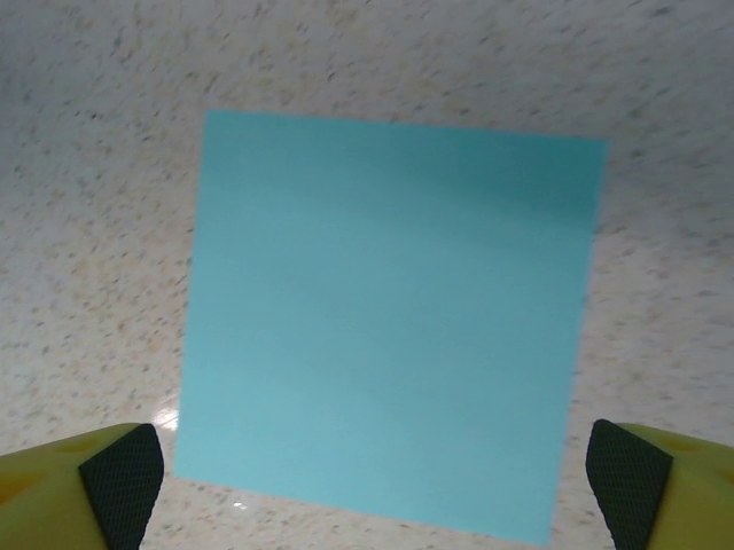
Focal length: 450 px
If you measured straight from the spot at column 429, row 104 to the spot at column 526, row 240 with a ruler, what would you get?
~3.0 in

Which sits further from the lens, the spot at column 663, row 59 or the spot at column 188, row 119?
The spot at column 188, row 119 lies farther out.

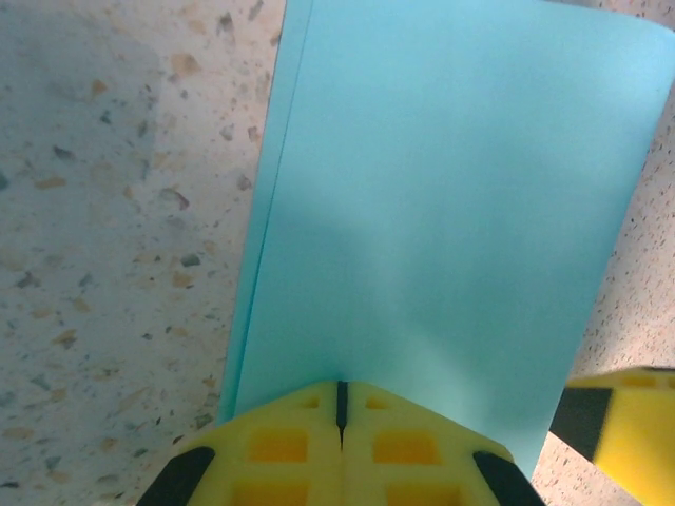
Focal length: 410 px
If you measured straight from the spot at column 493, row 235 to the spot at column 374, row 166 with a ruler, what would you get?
~1.6 in

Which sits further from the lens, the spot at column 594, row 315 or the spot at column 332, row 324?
The spot at column 594, row 315 lies farther out.

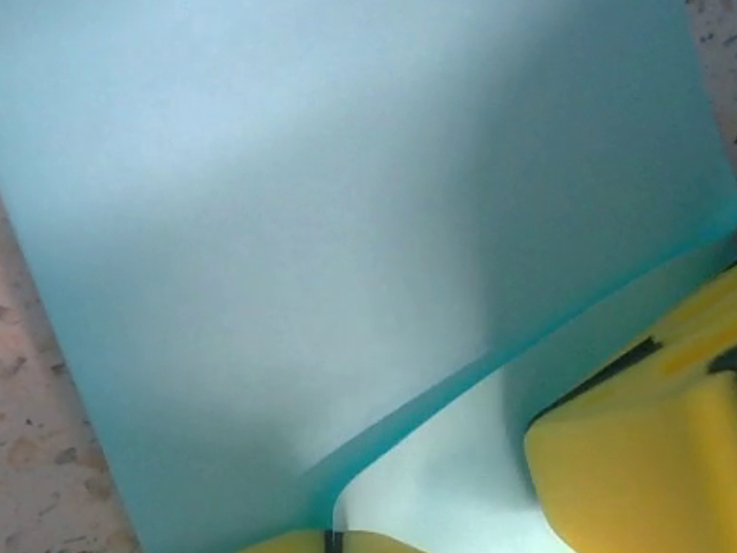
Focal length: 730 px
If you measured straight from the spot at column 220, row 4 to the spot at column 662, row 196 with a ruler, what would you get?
~2.6 in

